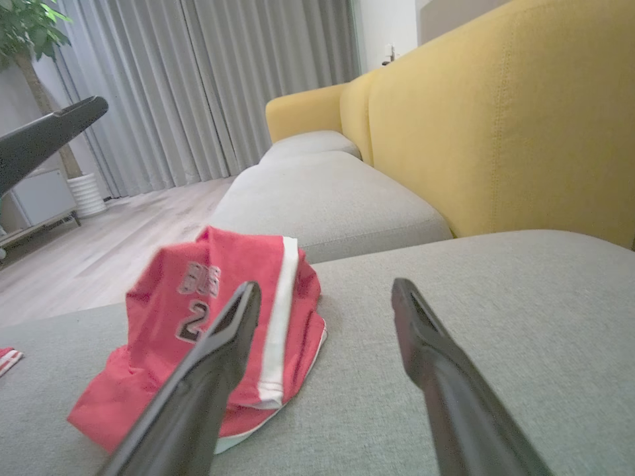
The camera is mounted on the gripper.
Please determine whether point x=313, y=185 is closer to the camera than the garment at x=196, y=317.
No
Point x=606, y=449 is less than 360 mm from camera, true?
Yes
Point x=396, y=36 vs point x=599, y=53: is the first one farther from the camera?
Yes
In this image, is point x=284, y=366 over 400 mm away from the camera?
No
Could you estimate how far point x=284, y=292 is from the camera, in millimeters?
269 mm
